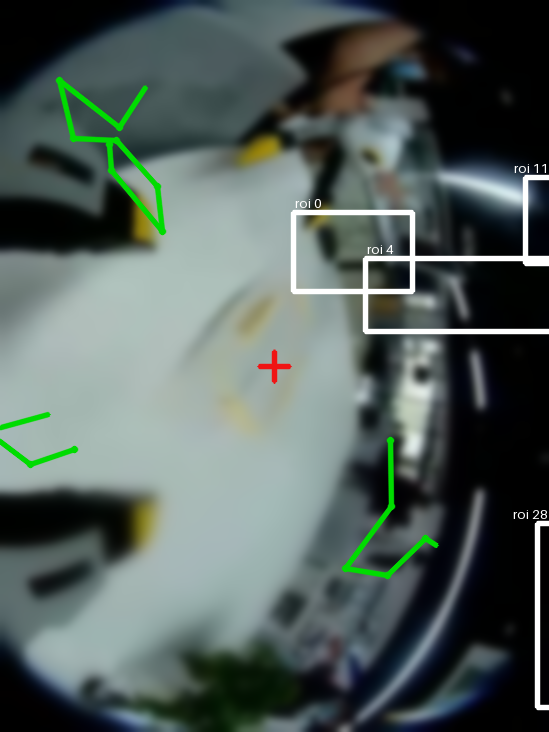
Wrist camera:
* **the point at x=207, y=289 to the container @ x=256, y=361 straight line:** 0.142 m.
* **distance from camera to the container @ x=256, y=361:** 0.372 m.
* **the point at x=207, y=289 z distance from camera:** 0.271 m.
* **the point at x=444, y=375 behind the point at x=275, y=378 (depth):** 3.990 m.
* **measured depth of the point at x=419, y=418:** 4.279 m.
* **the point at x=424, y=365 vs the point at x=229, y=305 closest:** The point at x=229, y=305.
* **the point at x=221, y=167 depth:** 0.244 m.
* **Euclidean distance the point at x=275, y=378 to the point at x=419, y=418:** 5.063 m.
